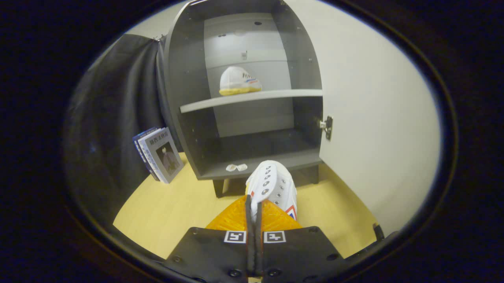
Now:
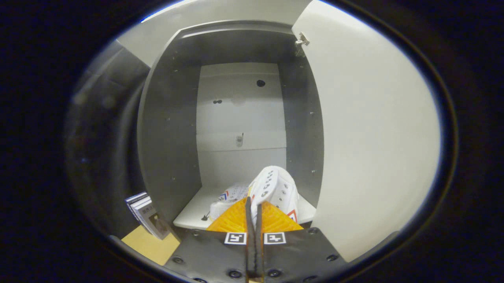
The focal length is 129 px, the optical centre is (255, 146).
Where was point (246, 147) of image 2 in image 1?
[250, 60]
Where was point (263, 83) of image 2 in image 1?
[260, 23]
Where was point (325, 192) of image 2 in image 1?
[322, 66]
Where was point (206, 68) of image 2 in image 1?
[209, 20]
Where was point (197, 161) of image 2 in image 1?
[207, 78]
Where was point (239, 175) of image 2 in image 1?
hidden
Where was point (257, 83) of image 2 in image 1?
[255, 23]
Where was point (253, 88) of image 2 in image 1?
[251, 26]
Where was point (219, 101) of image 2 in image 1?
[224, 35]
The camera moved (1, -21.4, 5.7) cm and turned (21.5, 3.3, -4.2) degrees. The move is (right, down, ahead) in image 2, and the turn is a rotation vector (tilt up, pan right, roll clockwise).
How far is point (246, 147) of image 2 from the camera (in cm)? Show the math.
In image 1: (250, 60)
Lens distortion: too large to triangulate
Depth by eye ≈ 46.6 cm
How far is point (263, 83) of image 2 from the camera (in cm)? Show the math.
In image 1: (260, 23)
Lens distortion: too large to triangulate
Depth by eye ≈ 47.7 cm
